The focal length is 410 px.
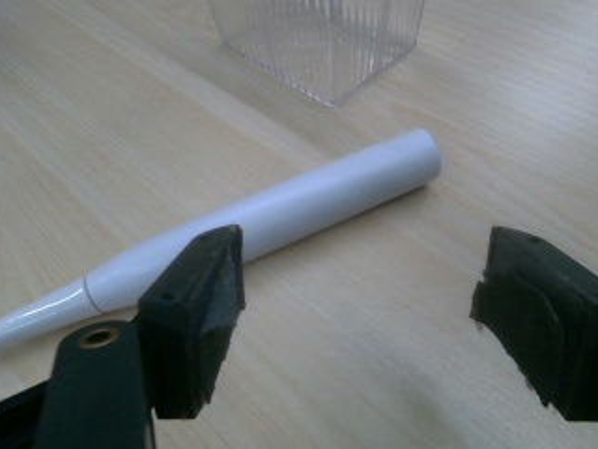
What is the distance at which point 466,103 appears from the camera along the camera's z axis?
214 mm

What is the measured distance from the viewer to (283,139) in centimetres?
21.1

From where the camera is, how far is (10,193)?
209 millimetres

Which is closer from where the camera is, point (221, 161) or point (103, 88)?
point (221, 161)

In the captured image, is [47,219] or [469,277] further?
[47,219]

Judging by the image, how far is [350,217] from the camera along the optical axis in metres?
0.18

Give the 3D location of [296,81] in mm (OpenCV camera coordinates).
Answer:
(-1, -80, 226)

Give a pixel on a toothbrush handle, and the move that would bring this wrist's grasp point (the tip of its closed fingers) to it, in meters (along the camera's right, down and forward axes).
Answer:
[286, 212], offset (-0.021, -0.013, 0.051)

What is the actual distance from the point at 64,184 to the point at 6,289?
5.6 centimetres

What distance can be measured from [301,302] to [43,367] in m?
0.10

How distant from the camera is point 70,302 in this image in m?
0.15

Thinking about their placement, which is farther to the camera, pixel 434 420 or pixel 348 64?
pixel 348 64

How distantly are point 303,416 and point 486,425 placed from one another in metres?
0.06

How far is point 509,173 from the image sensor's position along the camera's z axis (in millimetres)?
187

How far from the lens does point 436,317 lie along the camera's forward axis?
153 mm

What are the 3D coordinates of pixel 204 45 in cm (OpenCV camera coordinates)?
(-5.9, -11.3, 26.1)

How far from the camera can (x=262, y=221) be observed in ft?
0.53

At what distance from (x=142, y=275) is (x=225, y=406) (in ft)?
0.18

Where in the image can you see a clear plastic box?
(320, 36)
